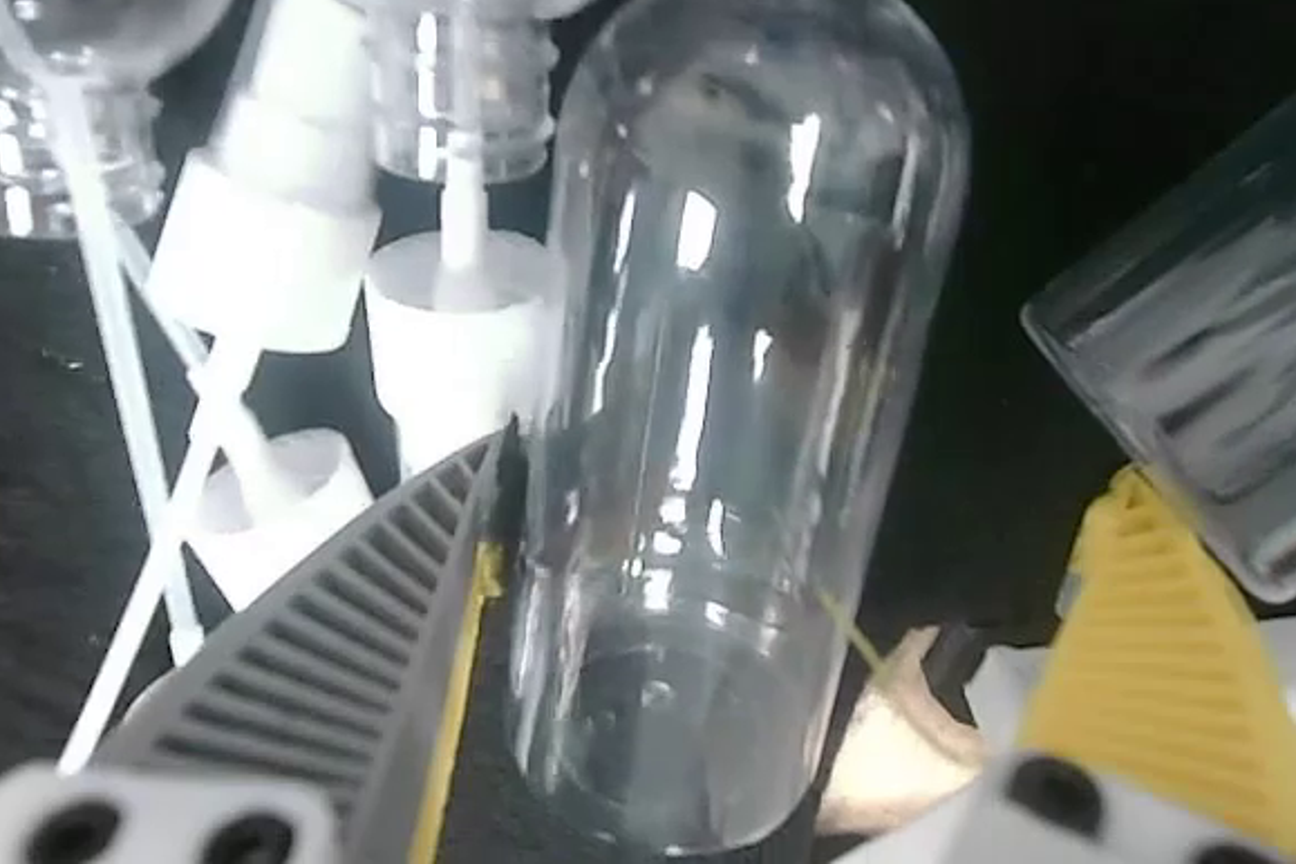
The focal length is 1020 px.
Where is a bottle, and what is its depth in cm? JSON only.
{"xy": [764, 142], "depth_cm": 9.7}
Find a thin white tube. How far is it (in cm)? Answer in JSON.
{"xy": [72, 137], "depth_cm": 10.8}
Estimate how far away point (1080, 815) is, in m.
0.07
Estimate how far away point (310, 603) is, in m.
0.10
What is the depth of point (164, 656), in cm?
17.1
